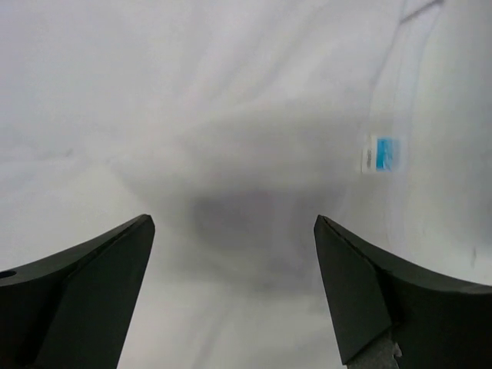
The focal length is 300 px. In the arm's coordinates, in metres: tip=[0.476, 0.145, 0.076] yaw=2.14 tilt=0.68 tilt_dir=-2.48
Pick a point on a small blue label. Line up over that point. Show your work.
Small blue label: at (380, 154)
Spot straight below the gripper: (244, 194)
Gap right in the image ≈ 0.092 m
Gap up in the image ≈ 0.029 m
Image right, in the arm's axes = (cos(yaw), sin(yaw)) = (cos(2.14), sin(2.14)) = (-0.539, 0.842)
Image up, in the arm's axes = (-sin(yaw), cos(yaw)) = (-0.842, -0.539)
Move = gap right × image right + gap up × image up = 0.092 × (-0.539, 0.842) + 0.029 × (-0.842, -0.539) = (-0.074, 0.062) m
New position = tip + move = (0.476, 0.145) + (-0.074, 0.062) = (0.402, 0.207) m
Length of the move = √((-0.074)² + 0.062²) = 0.097 m
Already lined up (within 0.02 m)? 0.097 ≥ 0.02, so no
